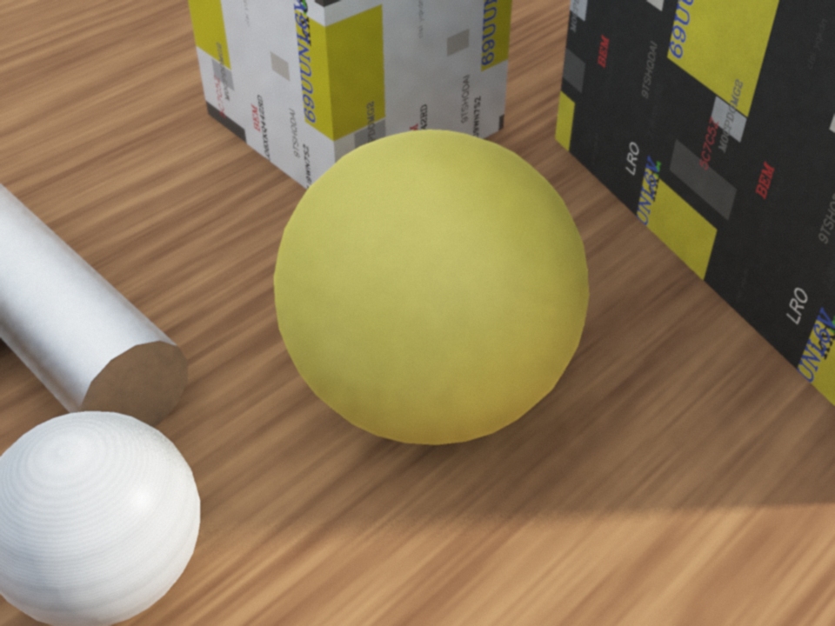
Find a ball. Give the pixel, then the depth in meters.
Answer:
(431, 287), 0.176 meters

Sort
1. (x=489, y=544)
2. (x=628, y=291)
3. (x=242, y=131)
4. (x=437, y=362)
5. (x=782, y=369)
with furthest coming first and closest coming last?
(x=242, y=131), (x=628, y=291), (x=782, y=369), (x=489, y=544), (x=437, y=362)

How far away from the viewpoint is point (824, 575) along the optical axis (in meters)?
0.20

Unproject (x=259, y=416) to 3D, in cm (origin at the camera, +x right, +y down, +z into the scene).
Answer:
(-3.7, 2.4, 22.7)

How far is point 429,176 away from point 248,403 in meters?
0.08

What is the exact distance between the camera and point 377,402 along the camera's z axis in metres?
0.19

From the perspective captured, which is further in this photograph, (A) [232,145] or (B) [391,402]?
(A) [232,145]

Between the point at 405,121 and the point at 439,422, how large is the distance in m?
0.12

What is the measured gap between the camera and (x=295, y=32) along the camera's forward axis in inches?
9.94

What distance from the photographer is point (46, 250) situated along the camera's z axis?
231 mm

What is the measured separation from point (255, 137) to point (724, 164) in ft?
0.46

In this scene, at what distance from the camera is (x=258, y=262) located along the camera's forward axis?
26.7 cm

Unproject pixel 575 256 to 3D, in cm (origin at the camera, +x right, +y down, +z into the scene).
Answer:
(3.1, -1.1, 19.3)

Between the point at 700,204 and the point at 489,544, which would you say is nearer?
the point at 489,544

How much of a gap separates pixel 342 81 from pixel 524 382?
0.349ft

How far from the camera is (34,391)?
0.765 feet

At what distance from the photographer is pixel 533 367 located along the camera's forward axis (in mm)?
188

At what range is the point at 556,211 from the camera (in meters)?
0.19
